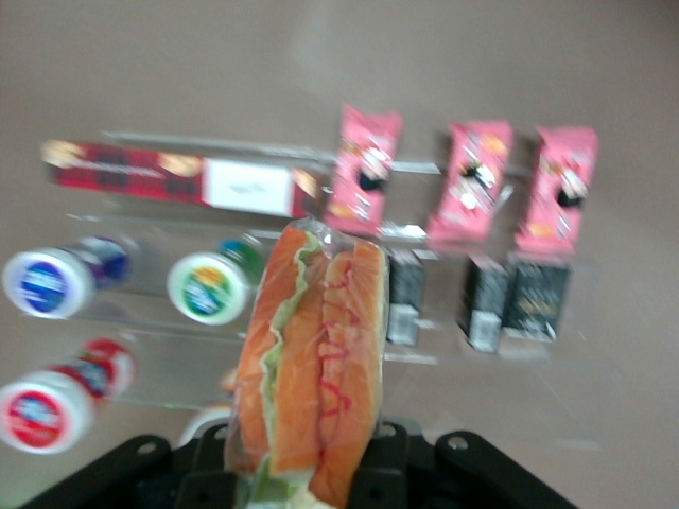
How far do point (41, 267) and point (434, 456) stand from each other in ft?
1.119

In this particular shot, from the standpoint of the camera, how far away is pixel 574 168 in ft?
1.294

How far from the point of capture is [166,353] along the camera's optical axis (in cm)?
49.3

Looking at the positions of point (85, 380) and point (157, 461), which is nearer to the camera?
point (157, 461)

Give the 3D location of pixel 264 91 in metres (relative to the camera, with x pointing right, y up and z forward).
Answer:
(-0.088, 0.181, 0.451)

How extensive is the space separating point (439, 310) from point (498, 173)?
176mm

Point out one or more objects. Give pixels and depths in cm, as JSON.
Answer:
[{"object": "sandwich", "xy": [313, 350], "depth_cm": 12.8}]

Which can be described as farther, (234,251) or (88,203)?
(88,203)

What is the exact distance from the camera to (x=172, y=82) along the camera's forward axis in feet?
1.481

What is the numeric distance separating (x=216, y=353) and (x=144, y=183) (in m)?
0.225

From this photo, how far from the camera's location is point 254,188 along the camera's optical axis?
360mm

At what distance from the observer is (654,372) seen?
1.671 feet

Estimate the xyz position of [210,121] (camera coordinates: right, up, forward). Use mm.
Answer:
(-150, 151, 459)

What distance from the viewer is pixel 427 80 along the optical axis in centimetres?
44.6

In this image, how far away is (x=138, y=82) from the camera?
452mm

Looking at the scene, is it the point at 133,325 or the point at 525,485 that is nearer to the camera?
the point at 525,485

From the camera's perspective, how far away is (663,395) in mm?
515

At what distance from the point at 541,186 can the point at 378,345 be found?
33.7cm
